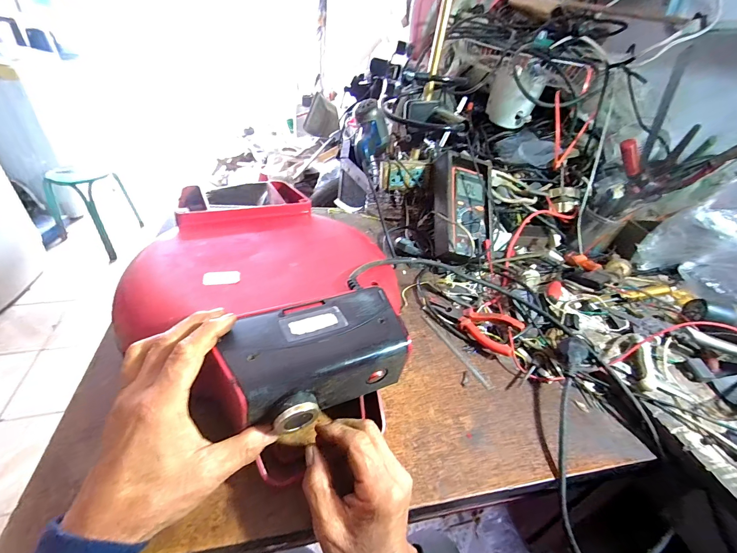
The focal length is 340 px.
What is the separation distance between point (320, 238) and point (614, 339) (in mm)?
458

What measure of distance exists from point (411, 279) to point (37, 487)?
52.2 cm

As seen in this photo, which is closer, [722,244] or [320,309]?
[320,309]

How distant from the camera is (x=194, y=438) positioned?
0.24 metres

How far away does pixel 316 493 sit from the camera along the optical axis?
26.6cm

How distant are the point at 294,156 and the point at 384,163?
156.9cm

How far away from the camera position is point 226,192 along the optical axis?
2139 mm

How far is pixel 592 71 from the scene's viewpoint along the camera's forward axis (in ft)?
2.24

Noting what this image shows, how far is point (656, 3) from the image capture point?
0.84 meters

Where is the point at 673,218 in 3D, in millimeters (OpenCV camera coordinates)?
(545, -103, 602)

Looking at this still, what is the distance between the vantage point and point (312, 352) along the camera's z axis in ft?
0.91

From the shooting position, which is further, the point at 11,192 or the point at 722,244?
the point at 11,192

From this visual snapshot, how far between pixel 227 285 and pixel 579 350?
442 mm

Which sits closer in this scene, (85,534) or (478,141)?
(85,534)

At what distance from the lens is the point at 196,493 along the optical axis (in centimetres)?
23.0

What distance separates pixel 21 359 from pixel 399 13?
266.8 cm

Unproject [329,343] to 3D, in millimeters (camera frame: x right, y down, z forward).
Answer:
(-33, 57, 287)

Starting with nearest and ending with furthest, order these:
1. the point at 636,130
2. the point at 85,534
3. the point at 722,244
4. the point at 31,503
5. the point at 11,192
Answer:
the point at 85,534 → the point at 31,503 → the point at 722,244 → the point at 636,130 → the point at 11,192

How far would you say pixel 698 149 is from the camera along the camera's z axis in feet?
2.50

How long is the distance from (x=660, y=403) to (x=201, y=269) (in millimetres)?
574

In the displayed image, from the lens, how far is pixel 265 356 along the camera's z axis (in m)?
0.27

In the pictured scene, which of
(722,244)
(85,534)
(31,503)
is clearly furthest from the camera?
(722,244)

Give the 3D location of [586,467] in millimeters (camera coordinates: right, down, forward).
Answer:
(245, 215, 380)
